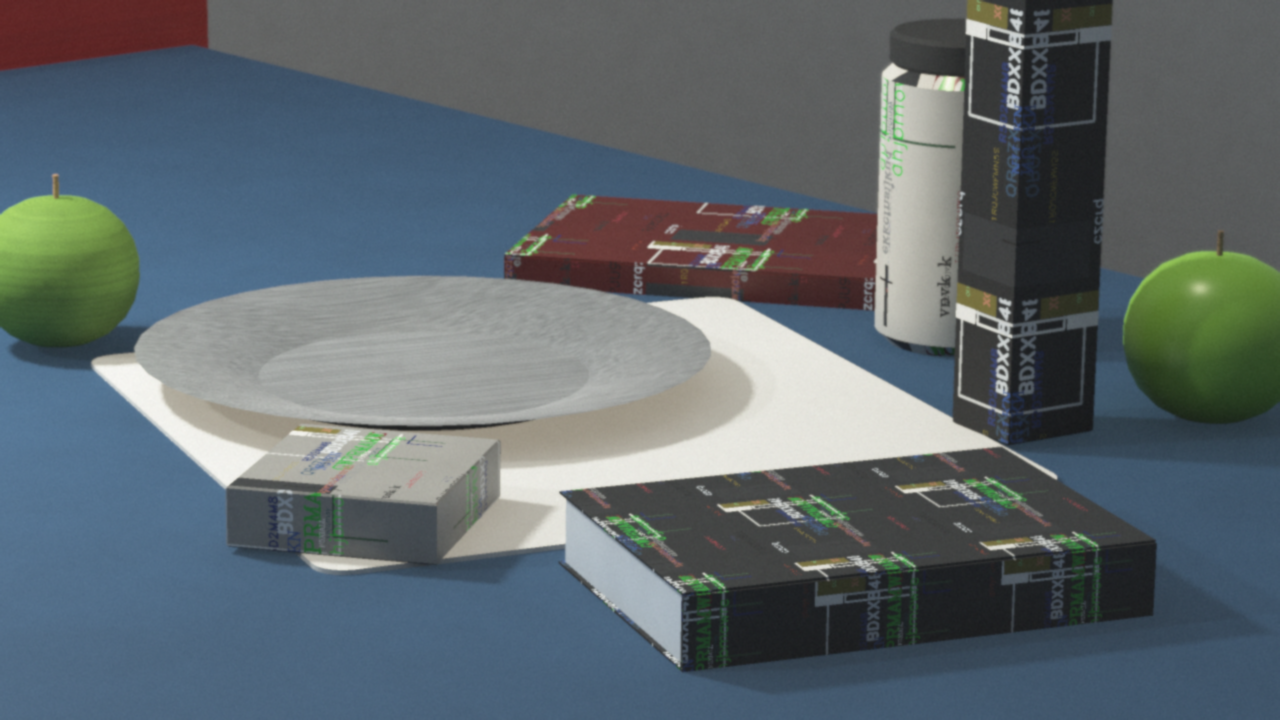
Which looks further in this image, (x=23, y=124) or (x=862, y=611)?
(x=23, y=124)

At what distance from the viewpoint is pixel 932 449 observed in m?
1.487

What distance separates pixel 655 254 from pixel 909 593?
0.505 meters

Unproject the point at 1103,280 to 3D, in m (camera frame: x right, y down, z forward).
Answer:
(0.220, -0.038, 1.769)

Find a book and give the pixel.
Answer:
(853, 557)

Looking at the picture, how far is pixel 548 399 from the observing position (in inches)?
60.46

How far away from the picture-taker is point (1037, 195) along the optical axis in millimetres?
1471

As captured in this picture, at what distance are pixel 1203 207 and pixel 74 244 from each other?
3.723 metres

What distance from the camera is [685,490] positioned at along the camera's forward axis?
4.407 feet

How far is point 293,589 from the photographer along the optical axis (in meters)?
1.317

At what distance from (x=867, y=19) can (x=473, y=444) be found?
3.547m

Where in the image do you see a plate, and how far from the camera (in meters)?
(423, 351), 1.606 meters

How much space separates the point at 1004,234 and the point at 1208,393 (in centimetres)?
10.9

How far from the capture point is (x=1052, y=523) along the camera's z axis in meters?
1.311

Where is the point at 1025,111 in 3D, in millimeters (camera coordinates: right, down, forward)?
(150, -97, 1458)

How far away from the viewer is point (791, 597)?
1247mm

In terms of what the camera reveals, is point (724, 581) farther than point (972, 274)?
No

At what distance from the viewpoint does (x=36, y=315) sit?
1.590m

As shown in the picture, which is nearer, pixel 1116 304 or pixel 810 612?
pixel 810 612
